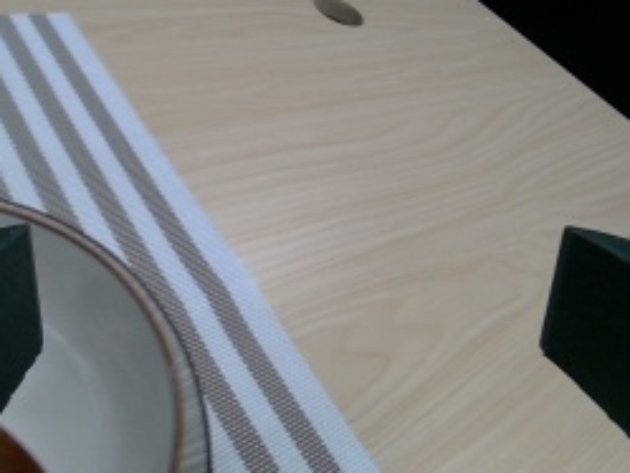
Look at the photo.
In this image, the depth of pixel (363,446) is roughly 23.1 centimetres.
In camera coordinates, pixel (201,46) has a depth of 37.1 centimetres.
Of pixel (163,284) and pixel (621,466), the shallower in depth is pixel (163,284).
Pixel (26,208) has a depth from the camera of 19.5 centimetres.
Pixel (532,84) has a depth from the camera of 55.4 centimetres.
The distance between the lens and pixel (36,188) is 24.0 centimetres.
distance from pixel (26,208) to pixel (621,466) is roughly 29.2 centimetres
